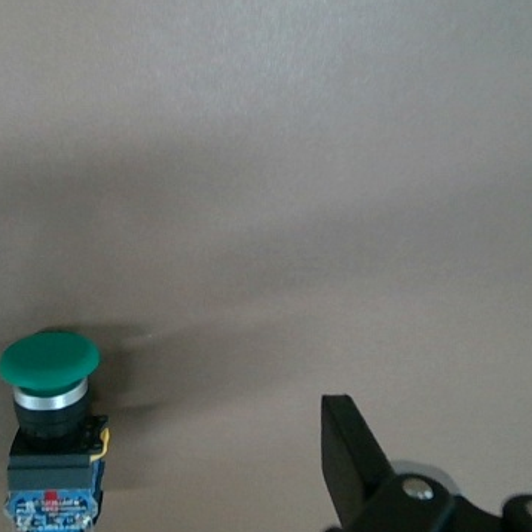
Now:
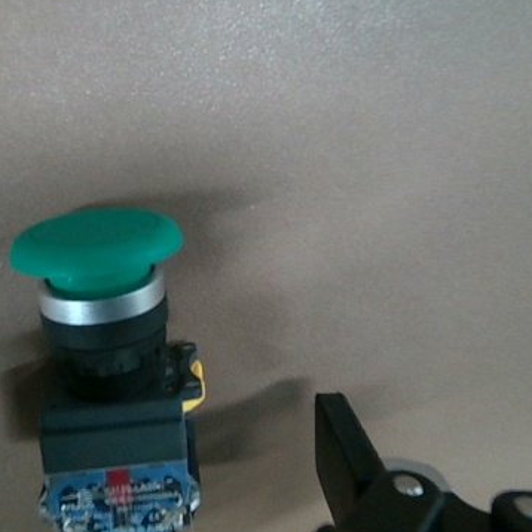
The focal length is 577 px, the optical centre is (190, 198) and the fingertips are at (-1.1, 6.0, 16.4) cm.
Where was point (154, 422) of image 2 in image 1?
[74, 466]
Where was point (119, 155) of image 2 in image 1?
[70, 294]
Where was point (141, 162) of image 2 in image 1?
[84, 300]
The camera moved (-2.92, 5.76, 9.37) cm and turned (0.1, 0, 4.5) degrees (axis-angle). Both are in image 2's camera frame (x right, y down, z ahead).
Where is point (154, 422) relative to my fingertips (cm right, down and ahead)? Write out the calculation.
In image 1: (74, 466)
Lens distortion: small
Without the rotation = (74, 466) rotated by (-0.1, 0, -4.5) degrees = (95, 476)
Parallax in x = 95 - 154 = -59 px
Pixels from centre = 95 - 190 = -95 px
Depth = (focal length · move right - pixels from centre · move ahead) / parallax = (577 · (-2.92) - (-95) · 9.37) / (-59) = (-1684.84 - (-890.15)) / (-59) = -794.69 / (-59) = 13.5 cm
Right of the camera = (x - centre x) · depth / focal length = (154 - 190) · 13.5 / 577 = -0.8 cm
Down from the camera = (y - centre y) · depth / focal length = (422 - 198) · 13.5 / 577 = 5.2 cm
From the fingertips = (right, down, depth) - fingertips = (-0.8, 5.2, 13.5) - (-1.1, 6.0, 16.4) = (0.3, -0.8, -2.9) cm
Between the fingers? maybe
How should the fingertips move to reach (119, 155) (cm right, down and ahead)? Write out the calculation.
In image 1: (70, 294)
Lens distortion: small
Without the rotation = (70, 294) rotated by (-0.1, 0, -4.5) degrees = (78, 304)
Parallax in y = 304 - 155 = 149 px
Pixels from centre = 304 - 198 = 106 px
Depth = (focal length · move down - pixels from centre · move ahead) / parallax = (577 · 5.76 - 106 · 9.37) / 149 = (3323.52 - 993.22) / 149 = 2330.3 / 149 = 15.6 cm
Right of the camera = (x - centre x) · depth / focal length = (119 - 190) · 15.6 / 577 = -1.9 cm
Down from the camera = (y - centre y) · depth / focal length = (155 - 198) · 15.6 / 577 = -1.2 cm
From the fingertips = (right, down, depth) - fingertips = (-1.9, -1.2, 15.6) - (-1.1, 6.0, 16.4) = (-0.8, -7.2, -0.8) cm
Between the fingers? no
